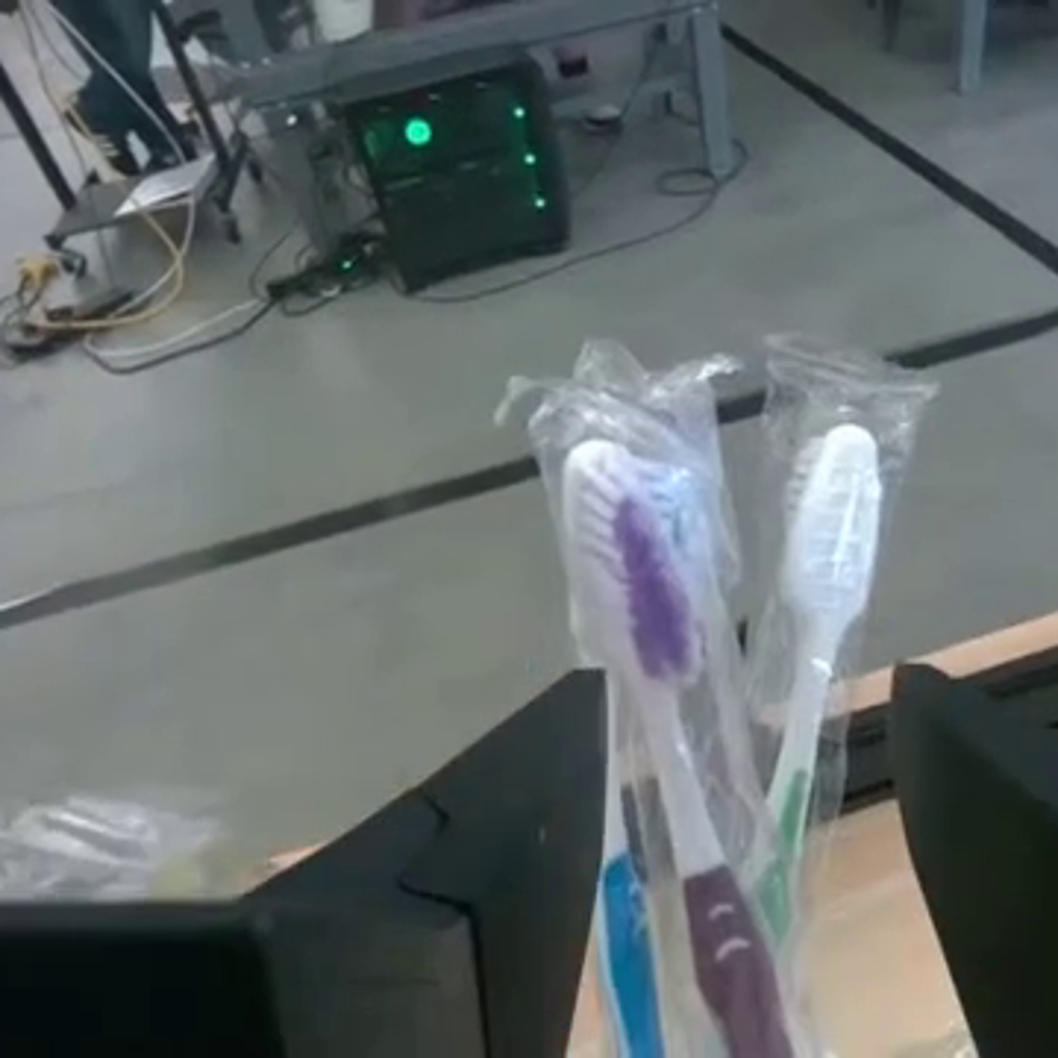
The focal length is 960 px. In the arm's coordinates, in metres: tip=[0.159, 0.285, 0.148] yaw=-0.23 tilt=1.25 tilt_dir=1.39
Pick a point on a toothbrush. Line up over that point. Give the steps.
Toothbrush: pixel (630, 571)
Where the gripper would land: (785, 919)
Error right in the image ≈ -0.016 m
Error up in the image ≈ 0.021 m
Image right, in the arm's axes = (cos(yaw), sin(yaw)) = (cos(-0.23), sin(-0.23)) = (0.974, -0.228)
Image up, in the arm's axes = (-sin(yaw), cos(yaw)) = (0.228, 0.974)
Move = error right * image right + error up * image up = -0.016 * (0.974, -0.228) + 0.021 * (0.228, 0.974) = (-0.011, 0.024) m
Target = tip + move = (0.159, 0.285) + (-0.011, 0.024) = (0.148, 0.309) m
Distance to move = sqrt((-0.011)^2 + 0.024^2) = 0.026 m
Lined up before the move (within 0.02 m)? 0.026 >= 0.02, so no
